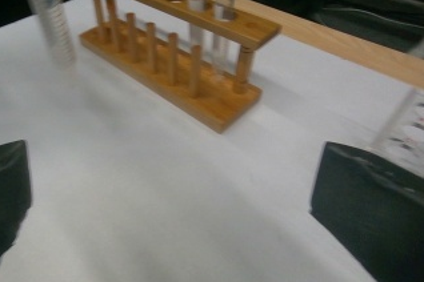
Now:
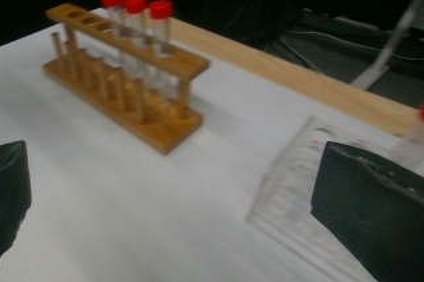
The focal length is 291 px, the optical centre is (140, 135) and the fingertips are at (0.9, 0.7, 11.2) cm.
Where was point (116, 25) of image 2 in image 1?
out of view
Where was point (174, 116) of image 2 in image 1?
[229, 90]
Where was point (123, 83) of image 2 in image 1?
[174, 52]
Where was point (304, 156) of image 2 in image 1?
[408, 134]
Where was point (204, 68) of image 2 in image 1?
[274, 34]
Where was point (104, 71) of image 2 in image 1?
[151, 40]
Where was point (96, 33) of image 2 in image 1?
out of view
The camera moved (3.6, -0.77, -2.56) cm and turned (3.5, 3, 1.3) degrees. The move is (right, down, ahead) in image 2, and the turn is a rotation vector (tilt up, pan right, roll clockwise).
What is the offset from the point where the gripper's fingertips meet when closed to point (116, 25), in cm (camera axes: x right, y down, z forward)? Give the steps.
Match in image 1: out of view, so can't triangulate
Depth by eye ~ 31.3 cm
Right of the camera = (x - centre x) * depth / focal length = (116 - 140) * 31.3 / 291 = -2.6 cm
Down from the camera = (y - centre y) * depth / focal length = (25 - 135) * 31.3 / 291 = -11.8 cm
From the fingertips = (right, down, depth) - fingertips = (-2.6, -11.8, 31.3) - (0.9, 0.7, 11.2) = (-3.5, -12.5, 20.1) cm
Would the fingertips close on that exact spot? no
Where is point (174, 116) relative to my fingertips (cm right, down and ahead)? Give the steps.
Match in image 1: (229, 90)
Lens distortion: small
Without the rotation = (229, 90) rotated by (-3.5, -3, -1.3) degrees = (211, 107)
Disparity in x = 211 - 174 = 37 px
Pixels from centre = 211 - 140 = 71 px
Depth = (focal length * move right - pixels from centre * move ahead) / disparity = (291 * 3.6 - 71 * (-2.56)) / 37 = (1047.6 - (-181.76)) / 37 = 1229.36 / 37 = 33.2 cm
Right of the camera = (x - centre x) * depth / focal length = (174 - 140) * 33.2 / 291 = 3.9 cm
Down from the camera = (y - centre y) * depth / focal length = (116 - 135) * 33.2 / 291 = -2.2 cm
From the fingertips = (right, down, depth) - fingertips = (3.9, -2.2, 33.2) - (0.9, 0.7, 11.2) = (3.0, -2.9, 22.0) cm
Would the fingertips close on that exact spot? no
